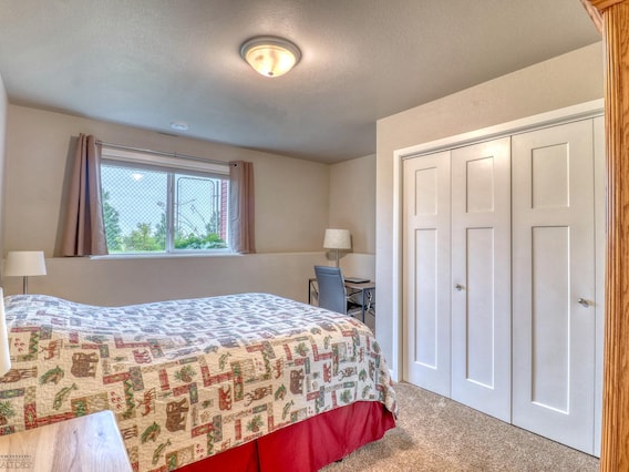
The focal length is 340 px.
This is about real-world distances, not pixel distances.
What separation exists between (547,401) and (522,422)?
24cm

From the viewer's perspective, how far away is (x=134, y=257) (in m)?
3.40

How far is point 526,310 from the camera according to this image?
7.20 ft

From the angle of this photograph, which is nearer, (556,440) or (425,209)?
(556,440)

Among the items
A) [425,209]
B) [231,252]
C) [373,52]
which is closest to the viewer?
[373,52]

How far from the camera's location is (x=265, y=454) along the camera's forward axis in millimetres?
1573

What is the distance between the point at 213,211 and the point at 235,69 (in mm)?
2185

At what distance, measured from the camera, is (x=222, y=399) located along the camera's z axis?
147 centimetres

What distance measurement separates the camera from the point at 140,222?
11.7 feet

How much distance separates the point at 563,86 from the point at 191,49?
220cm

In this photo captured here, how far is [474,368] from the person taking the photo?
246 cm

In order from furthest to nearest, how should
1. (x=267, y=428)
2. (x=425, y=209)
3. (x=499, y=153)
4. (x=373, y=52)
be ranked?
(x=425, y=209) > (x=499, y=153) > (x=373, y=52) > (x=267, y=428)

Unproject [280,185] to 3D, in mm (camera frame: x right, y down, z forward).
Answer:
(-451, -676, 4544)

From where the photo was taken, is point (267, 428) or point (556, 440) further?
point (556, 440)

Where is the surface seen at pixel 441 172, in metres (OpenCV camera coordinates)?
(1.01, -0.51, 2.67)

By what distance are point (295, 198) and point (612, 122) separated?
4047 millimetres

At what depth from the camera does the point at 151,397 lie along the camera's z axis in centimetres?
133

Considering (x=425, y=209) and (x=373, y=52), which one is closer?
(x=373, y=52)

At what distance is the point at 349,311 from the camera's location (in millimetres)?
3857

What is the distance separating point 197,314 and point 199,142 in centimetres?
234

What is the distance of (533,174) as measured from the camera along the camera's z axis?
2166 millimetres

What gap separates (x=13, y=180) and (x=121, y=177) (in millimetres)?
817

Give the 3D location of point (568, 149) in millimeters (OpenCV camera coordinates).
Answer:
(1534, -524, 2012)
